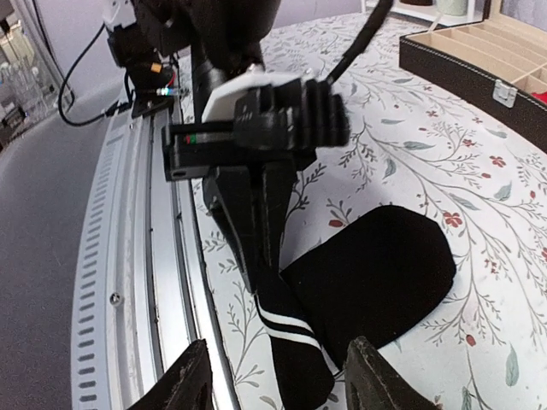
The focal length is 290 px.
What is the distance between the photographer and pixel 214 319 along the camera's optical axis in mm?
180

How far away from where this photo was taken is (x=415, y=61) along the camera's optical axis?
0.327 meters

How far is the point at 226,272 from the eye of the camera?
0.202 metres

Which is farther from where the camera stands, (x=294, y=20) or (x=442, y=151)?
(x=294, y=20)

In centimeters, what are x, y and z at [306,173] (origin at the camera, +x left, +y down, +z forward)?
(-2.8, -2.5, 25.3)

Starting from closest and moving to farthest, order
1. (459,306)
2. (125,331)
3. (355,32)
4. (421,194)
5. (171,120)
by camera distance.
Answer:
(459,306), (125,331), (421,194), (171,120), (355,32)

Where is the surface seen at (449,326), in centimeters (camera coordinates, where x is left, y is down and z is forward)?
(-10.6, 7.5, 14.4)

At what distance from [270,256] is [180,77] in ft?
1.471

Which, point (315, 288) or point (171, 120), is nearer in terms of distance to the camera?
point (315, 288)

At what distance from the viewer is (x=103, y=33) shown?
517 mm

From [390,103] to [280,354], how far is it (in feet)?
0.935

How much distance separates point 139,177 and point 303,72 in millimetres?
270

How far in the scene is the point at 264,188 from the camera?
165 mm

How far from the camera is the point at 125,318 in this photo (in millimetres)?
187

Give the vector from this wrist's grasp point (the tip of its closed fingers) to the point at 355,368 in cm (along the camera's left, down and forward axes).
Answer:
(-2.5, 0.2, -1.0)

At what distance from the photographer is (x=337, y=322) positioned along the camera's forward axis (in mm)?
157

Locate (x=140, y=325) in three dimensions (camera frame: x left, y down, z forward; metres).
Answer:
(0.097, 0.089, 0.182)

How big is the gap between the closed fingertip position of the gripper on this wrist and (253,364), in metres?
0.077

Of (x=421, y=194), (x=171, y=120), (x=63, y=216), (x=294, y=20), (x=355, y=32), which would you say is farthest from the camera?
(x=294, y=20)

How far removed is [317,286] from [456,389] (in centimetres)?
10.9

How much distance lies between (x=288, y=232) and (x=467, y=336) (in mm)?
145

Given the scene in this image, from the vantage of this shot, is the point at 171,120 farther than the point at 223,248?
Yes

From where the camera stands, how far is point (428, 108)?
0.288 meters

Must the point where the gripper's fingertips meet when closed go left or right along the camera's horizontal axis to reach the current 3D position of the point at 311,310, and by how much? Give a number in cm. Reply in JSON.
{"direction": "right", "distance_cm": 2.1}

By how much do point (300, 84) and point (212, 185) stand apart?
9.1 cm

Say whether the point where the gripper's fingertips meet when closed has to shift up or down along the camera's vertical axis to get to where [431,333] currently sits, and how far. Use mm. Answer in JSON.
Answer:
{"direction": "down", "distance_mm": 26}

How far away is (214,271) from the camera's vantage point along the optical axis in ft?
0.672
